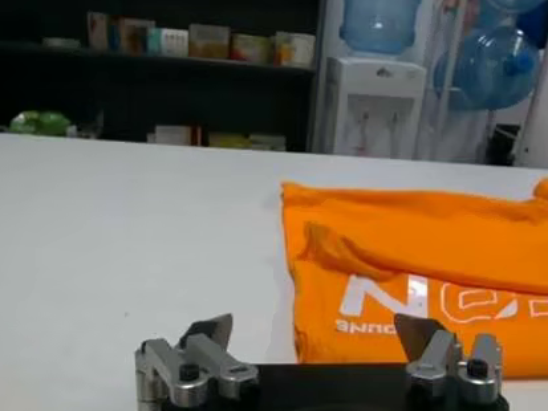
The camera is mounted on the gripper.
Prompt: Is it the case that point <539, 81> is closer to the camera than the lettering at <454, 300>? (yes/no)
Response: No

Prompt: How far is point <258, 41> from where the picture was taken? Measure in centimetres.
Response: 167.4 centimetres

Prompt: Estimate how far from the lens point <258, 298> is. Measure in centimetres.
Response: 31.0 centimetres

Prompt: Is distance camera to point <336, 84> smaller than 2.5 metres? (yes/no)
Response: Yes

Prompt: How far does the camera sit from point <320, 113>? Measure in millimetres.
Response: 1727 millimetres

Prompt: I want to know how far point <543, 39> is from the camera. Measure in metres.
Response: 1.467 metres

